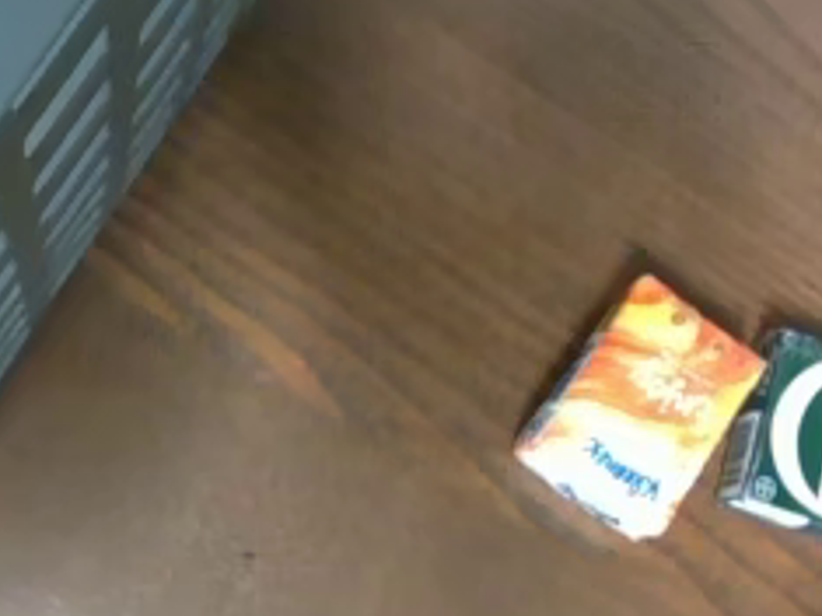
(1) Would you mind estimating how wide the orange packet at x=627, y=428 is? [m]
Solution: 0.05m
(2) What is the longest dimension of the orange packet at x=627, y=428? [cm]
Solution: 7cm
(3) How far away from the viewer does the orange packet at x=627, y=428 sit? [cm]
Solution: 37cm
